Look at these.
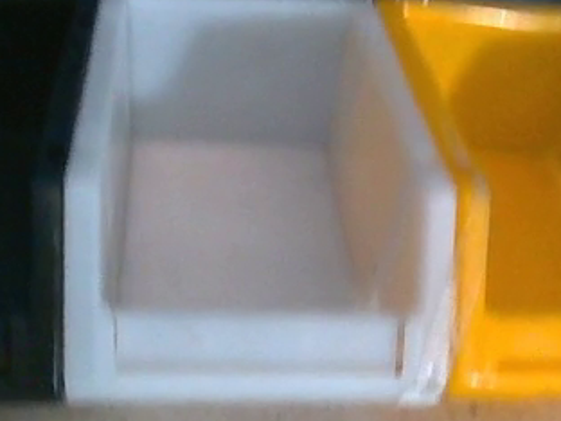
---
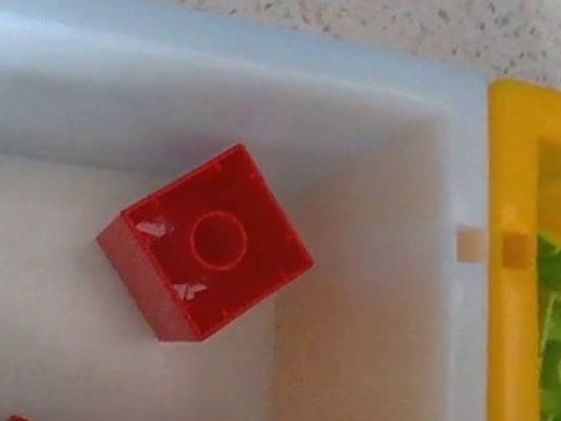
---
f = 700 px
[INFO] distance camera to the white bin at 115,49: 11.5 cm.
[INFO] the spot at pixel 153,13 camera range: 11.6 cm.
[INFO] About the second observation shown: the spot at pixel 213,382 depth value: 18.6 cm.
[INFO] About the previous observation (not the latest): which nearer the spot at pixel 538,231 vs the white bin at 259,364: The white bin at 259,364.
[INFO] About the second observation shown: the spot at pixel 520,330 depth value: 13.3 cm.
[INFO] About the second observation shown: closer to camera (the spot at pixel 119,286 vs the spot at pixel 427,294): The spot at pixel 427,294.
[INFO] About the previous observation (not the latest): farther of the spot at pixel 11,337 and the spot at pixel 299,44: The spot at pixel 299,44.
